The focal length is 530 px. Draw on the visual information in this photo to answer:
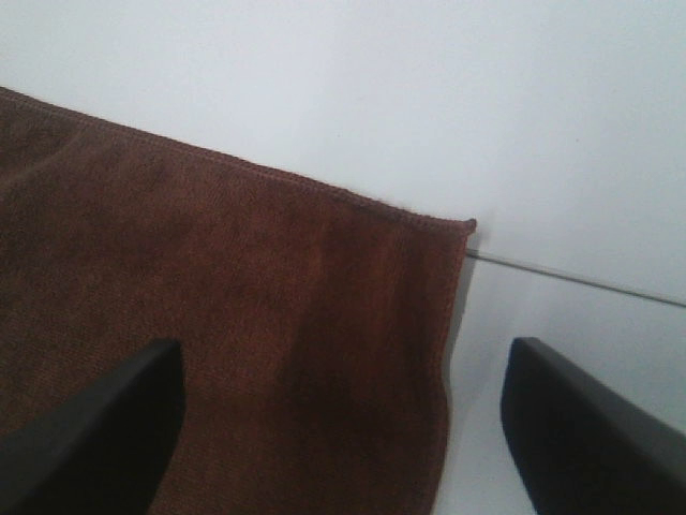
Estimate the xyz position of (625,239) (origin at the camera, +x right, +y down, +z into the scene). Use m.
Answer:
(0.092, 0.000, 0.177)

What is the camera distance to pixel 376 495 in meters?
0.165

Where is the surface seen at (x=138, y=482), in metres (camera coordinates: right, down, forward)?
(-0.037, 0.044, 0.099)

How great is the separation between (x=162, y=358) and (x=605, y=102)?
0.173m

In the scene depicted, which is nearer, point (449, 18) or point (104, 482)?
point (104, 482)

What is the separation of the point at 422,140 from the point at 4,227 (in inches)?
6.30

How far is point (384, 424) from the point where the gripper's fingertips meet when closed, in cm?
5.9

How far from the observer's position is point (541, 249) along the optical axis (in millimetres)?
179

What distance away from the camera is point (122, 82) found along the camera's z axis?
221 millimetres

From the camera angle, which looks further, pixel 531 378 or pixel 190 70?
pixel 190 70

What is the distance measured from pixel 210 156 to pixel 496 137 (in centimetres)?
10.8

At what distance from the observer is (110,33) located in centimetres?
23.0

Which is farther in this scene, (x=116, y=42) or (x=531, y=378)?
(x=116, y=42)

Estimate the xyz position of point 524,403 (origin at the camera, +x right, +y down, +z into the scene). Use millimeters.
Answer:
(38, 34, 112)

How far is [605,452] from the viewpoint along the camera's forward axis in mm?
83

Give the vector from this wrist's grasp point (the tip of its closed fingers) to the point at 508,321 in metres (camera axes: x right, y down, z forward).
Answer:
(0.053, -0.005, 0.053)

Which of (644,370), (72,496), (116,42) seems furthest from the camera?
(116,42)

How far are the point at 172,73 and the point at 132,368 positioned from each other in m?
0.156

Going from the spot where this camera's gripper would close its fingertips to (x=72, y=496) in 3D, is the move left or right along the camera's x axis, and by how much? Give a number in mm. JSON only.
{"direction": "left", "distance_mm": 38}

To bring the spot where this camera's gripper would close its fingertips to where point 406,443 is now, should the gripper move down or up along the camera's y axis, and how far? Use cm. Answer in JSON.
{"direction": "down", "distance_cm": 3.3}

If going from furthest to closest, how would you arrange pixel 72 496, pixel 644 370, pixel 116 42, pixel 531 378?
pixel 116 42 > pixel 644 370 > pixel 531 378 > pixel 72 496

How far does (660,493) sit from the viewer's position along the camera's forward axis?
0.069 metres

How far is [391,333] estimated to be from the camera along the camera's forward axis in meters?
0.180

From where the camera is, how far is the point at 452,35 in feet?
0.694

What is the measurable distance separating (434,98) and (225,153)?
0.083m

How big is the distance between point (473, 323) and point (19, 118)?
0.197m

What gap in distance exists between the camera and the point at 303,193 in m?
0.198
